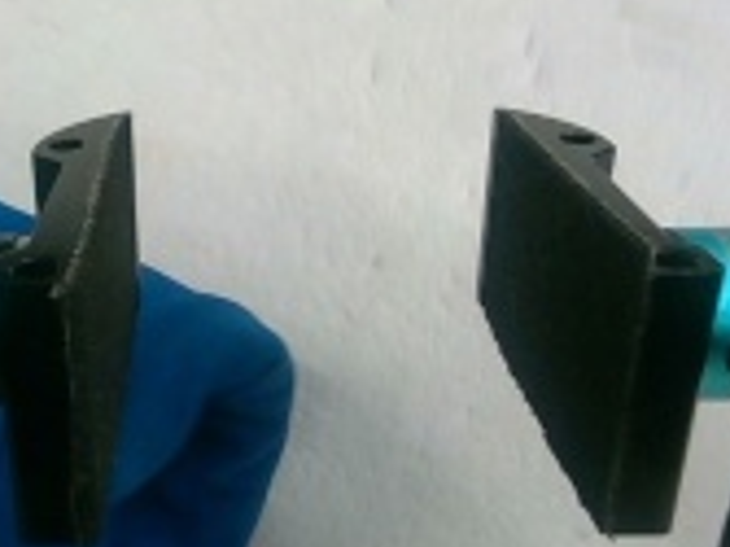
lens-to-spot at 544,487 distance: 5 inches
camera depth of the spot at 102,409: 3 inches
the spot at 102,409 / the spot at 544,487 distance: 3 inches
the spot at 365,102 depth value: 7 inches
